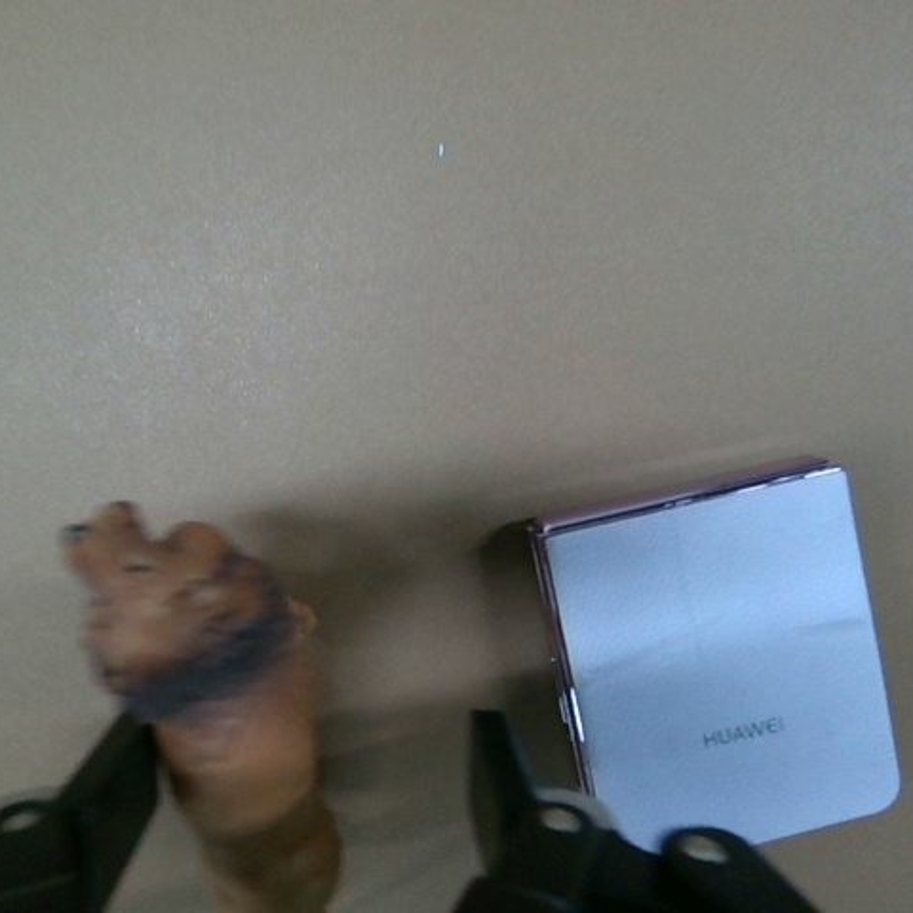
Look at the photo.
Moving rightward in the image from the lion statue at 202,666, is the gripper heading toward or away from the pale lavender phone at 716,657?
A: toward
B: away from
A
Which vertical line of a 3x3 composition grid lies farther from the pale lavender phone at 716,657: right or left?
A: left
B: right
A
